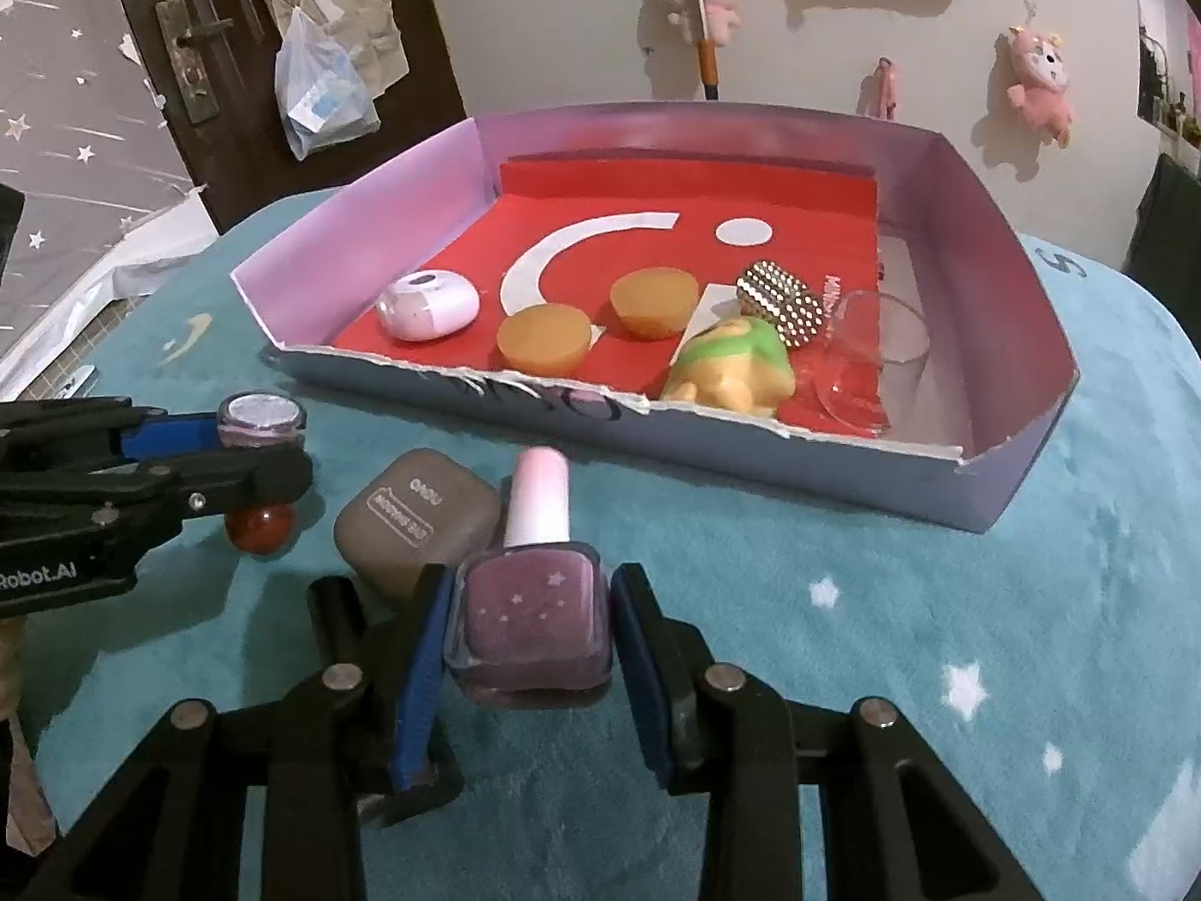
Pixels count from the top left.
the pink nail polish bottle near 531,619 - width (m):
0.03
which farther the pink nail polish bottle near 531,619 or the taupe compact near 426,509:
taupe compact
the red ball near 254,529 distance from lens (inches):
6
